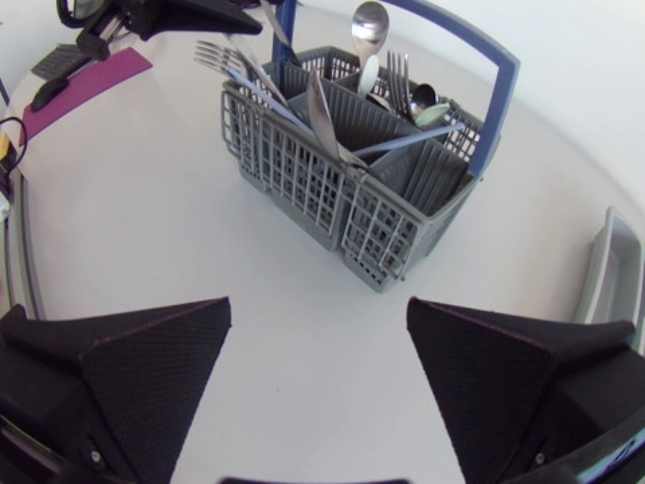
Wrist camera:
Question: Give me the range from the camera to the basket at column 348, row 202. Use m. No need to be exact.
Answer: Estimated at 0.21m.

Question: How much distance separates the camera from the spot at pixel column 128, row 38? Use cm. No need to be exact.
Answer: Roughly 65cm.

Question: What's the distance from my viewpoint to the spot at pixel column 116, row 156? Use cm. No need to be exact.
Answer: Approximately 35cm.

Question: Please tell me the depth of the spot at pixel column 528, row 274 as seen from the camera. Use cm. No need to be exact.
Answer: Maybe 29cm.

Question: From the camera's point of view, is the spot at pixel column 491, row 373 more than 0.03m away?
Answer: yes

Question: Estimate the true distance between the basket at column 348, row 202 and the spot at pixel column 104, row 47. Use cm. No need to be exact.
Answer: Straight line: 19cm.

